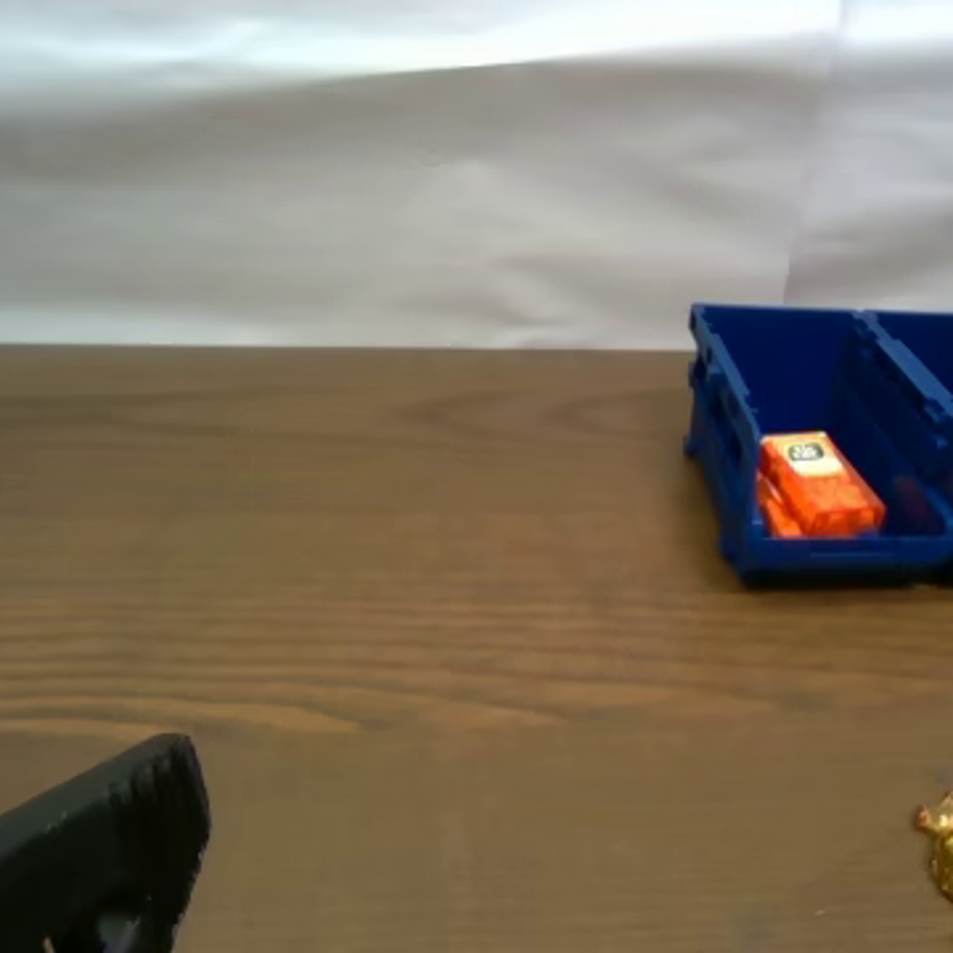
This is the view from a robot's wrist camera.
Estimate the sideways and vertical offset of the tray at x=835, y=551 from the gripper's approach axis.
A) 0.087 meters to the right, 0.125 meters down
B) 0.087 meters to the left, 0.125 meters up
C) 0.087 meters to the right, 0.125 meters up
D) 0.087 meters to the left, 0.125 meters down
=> A
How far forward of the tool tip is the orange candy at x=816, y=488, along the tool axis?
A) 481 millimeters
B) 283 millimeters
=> B
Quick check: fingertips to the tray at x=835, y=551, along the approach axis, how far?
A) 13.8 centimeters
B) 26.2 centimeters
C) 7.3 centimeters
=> B
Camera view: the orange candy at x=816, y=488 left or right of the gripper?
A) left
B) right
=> B
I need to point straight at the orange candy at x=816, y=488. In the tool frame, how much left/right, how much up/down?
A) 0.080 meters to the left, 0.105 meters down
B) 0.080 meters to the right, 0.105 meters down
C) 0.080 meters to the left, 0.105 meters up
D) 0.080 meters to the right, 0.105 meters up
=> B
